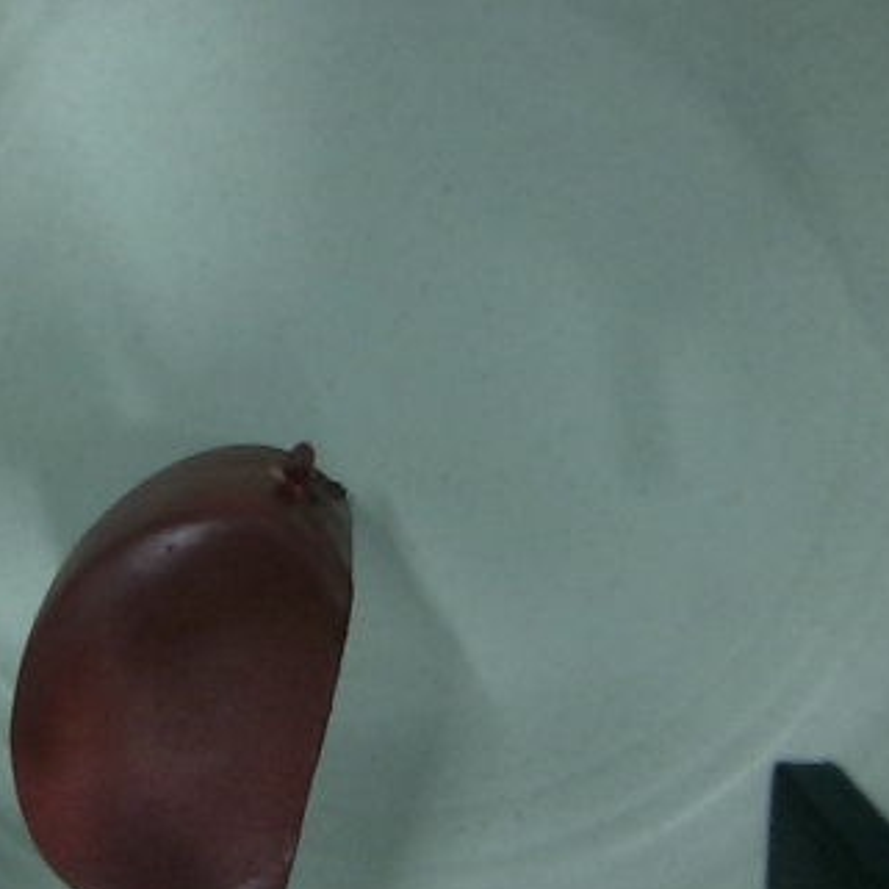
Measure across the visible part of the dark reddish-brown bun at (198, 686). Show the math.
True size ≈ 4.0 cm
Endpoints: (25, 643), (329, 719)
Size in pixels = √((329 − 25)² + (719 − 643)²) = 313 px
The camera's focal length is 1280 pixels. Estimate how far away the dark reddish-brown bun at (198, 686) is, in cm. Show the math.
Depth = focal length × true size ÷ size in pixels = 1280 × 4.0 ÷ 313 = 16.4 cm
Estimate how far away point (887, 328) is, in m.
0.190
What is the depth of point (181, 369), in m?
0.195
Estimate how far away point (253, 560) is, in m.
0.164
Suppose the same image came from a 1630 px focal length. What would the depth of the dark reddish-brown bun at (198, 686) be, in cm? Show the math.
Depth = focal length × true size ÷ size in pixels = 1630 × 4.0 ÷ 313 = 20.8 cm
